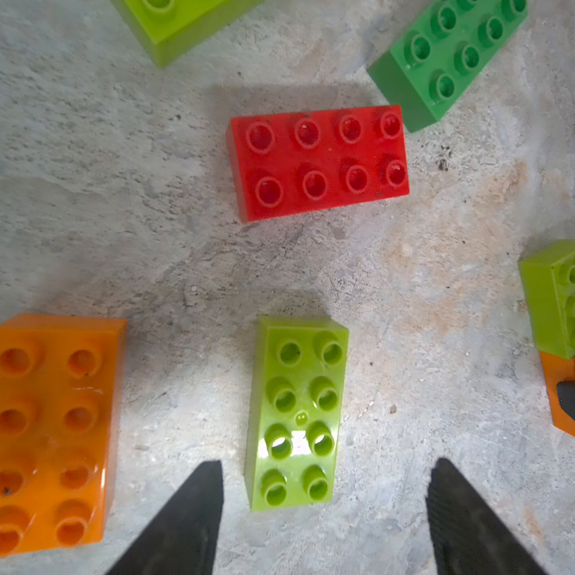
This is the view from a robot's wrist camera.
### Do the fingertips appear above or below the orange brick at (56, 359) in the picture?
below

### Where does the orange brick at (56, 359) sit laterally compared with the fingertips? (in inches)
left: 3.0 in

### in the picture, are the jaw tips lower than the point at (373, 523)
no

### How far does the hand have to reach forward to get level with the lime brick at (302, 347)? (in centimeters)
3.6 cm

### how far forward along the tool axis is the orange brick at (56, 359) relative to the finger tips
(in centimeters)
1.8 cm

